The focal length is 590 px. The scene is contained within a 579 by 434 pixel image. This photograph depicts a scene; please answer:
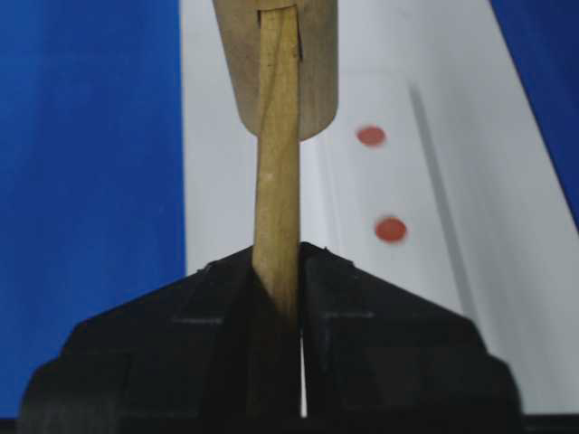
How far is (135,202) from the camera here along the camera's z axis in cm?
33.7

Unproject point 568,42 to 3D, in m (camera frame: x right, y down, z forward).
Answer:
(0.188, -0.121, 0.391)

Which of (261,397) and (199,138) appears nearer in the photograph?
(261,397)

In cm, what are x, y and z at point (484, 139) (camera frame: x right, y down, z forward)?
(12.3, -5.3, 36.3)

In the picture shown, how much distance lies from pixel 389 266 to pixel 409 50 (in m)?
0.172

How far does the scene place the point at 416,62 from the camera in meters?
0.395

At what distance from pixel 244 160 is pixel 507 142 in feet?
0.530

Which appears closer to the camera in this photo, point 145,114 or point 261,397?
point 261,397

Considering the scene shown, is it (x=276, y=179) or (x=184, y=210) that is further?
(x=184, y=210)

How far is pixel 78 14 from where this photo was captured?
1.342ft

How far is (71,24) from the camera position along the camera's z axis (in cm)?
40.4

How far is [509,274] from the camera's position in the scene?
0.324 metres

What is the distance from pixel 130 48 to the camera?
391 mm

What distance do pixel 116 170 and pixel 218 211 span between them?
6.6 cm

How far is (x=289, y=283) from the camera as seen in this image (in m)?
0.123

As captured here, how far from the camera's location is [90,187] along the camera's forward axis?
13.47 inches

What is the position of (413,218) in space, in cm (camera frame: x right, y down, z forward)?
(7.0, -0.4, 32.1)

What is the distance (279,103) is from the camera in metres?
0.138

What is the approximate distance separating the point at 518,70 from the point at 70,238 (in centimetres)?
30.0

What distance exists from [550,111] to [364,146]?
12.5 centimetres

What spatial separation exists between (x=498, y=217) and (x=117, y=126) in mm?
234
